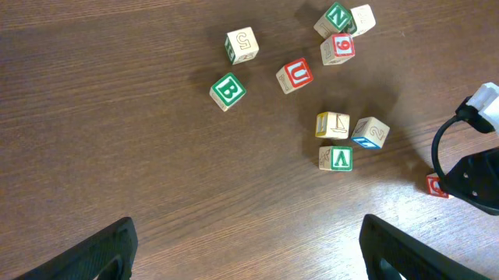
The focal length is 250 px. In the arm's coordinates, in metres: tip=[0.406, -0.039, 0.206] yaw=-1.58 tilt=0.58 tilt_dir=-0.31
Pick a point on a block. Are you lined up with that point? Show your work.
Block: pixel (369, 134)
Spot straight below the gripper: (214, 184)
Gap right in the picture ≈ 0.194 m
Gap up in the picture ≈ 0.064 m
Picture right, in the arm's axes = (cos(yaw), sin(yaw)) = (cos(-1.58), sin(-1.58)) = (-0.009, -1.000)
Picture up, in the arm's axes = (-sin(yaw), cos(yaw)) = (1.000, -0.009)
Move = gap right × picture right + gap up × picture up = 0.194 × (-0.009, -1.000) + 0.064 × (1.000, -0.009) = (0.062, -0.195) m
Target = tip + move = (0.406, -0.039) + (0.062, -0.195) = (0.468, -0.234) m
Length of the move = √(0.062² + (-0.195)²) = 0.205 m
Lined up (within 0.02 m)? 0.205 ≥ 0.02, so no
